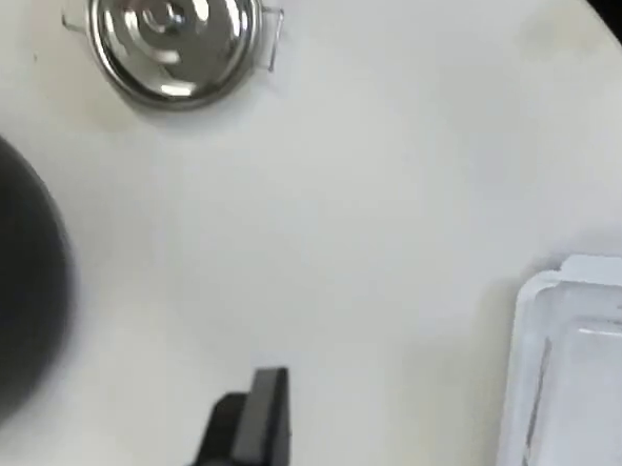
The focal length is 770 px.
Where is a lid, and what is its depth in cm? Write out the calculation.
Position in the image: (176, 7)
Edges: (87, 19), (260, 19)
Apparent size = 260 - 87 = 173 px
True size ~ 10.0 cm
Depth = focal length * true size / apparent size = 770 * 10.0 / 173 = 44.5 cm
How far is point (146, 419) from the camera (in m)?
0.528
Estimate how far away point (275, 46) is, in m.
0.458
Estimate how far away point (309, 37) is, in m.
0.454
